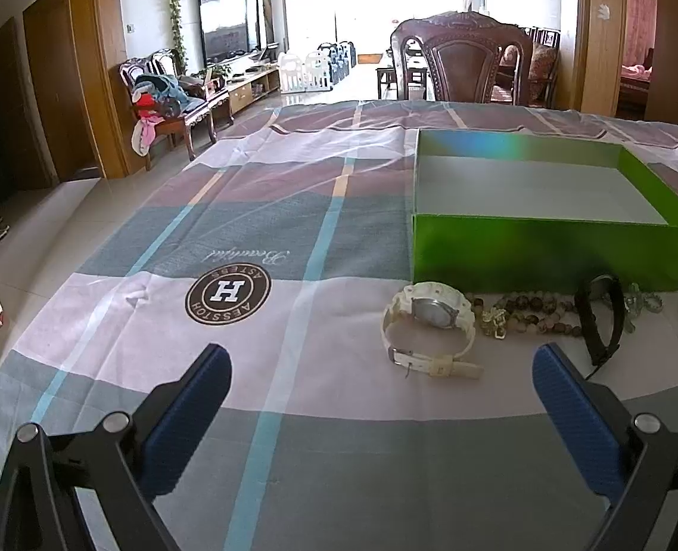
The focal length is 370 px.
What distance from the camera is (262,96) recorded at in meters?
4.240

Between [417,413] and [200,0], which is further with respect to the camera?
[200,0]

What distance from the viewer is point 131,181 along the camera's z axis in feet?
8.855

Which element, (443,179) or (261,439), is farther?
(443,179)

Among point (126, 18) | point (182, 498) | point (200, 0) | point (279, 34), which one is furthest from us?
point (279, 34)

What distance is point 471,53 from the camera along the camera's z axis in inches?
35.49

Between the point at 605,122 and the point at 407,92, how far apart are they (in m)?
0.605

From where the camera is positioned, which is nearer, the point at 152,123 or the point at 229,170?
the point at 229,170

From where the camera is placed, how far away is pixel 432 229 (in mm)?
251

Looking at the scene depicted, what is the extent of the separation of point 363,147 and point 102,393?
494mm

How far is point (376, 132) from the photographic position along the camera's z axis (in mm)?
610

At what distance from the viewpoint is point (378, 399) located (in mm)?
222

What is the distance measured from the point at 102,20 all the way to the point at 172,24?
3.544 feet

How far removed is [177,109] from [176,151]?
635 mm

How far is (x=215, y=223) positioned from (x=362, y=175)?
200 millimetres

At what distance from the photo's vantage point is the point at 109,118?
8.108 ft

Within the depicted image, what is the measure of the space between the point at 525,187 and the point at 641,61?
6.282m

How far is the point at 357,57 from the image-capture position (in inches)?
195.12

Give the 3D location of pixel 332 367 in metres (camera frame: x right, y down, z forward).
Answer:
(-0.005, 0.063, 0.247)

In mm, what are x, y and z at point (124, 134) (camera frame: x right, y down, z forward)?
(-1897, -1149, 2616)

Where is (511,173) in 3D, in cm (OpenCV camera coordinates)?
(21.0, -12.2, 40.0)

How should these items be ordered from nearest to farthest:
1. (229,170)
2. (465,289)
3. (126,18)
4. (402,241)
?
(465,289)
(402,241)
(229,170)
(126,18)

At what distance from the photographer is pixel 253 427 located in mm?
214
